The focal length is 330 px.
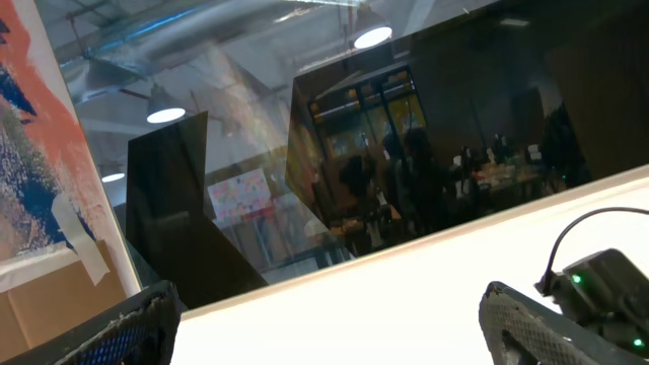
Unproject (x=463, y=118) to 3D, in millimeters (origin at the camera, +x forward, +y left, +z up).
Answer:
(643, -269, 127)

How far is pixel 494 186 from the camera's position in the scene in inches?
26.01

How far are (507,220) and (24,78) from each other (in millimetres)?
991

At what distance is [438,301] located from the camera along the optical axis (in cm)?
59.3

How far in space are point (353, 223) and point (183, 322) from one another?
0.45 m

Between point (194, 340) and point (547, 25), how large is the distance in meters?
0.93

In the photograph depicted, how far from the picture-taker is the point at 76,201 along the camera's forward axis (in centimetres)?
65.5

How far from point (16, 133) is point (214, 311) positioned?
20.13 inches

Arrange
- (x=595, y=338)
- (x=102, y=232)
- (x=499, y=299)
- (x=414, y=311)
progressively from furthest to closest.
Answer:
(x=102, y=232) > (x=414, y=311) > (x=499, y=299) > (x=595, y=338)

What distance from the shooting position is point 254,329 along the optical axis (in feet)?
2.17

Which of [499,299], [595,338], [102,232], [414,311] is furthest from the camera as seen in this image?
[102,232]

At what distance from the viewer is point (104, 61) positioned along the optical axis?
2.187 ft

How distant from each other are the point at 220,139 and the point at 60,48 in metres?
0.38

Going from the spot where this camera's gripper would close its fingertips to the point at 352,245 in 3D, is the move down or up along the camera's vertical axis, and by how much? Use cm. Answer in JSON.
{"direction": "down", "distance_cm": 10.0}

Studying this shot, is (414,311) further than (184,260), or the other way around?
(184,260)

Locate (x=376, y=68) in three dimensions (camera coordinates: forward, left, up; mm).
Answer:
(637, -97, 222)

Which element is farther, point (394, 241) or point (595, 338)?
point (394, 241)

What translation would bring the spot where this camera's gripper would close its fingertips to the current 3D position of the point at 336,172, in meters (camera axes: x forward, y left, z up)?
(0.580, -0.021, 0.054)

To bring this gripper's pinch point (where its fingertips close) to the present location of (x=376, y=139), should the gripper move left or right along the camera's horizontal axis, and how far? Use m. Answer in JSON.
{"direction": "right", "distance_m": 0.101}

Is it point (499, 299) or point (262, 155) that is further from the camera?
point (262, 155)

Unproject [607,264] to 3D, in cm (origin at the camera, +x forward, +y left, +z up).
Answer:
(40.1, -34.6, -10.0)

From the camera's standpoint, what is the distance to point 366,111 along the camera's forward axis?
0.65 meters

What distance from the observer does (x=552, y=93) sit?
0.62m

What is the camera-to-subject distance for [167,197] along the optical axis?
0.71 metres

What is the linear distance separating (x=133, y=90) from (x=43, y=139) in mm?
189

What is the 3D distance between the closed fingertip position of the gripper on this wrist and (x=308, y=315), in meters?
0.60

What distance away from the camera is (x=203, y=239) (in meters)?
0.72
